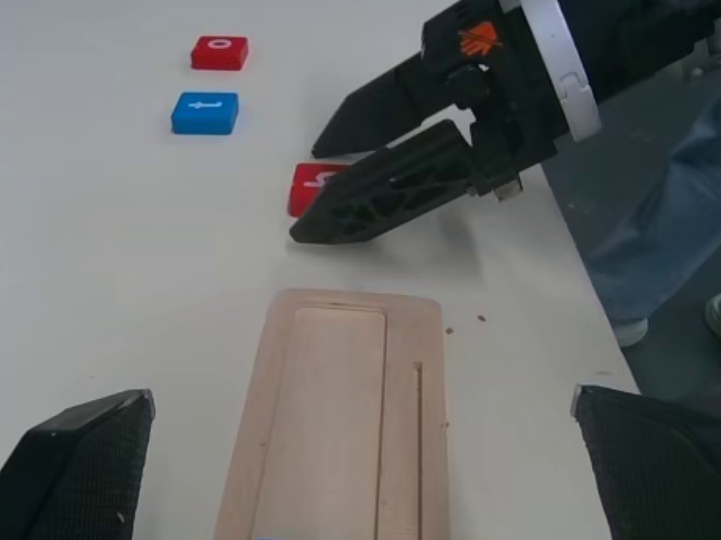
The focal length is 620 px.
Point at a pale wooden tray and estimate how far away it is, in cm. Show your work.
Pixel: (338, 457)
Edge pixels: (220, 507), (446, 507)
Apparent span = 446 - 220 = 226 px
Physical span ≈ 5.6 cm
Distance from the camera = focal length * physical span / apparent span = 620 * 5.6 / 226 = 15.4 cm
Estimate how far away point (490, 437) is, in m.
0.17
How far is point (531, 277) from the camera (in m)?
0.23
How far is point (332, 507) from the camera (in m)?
0.15
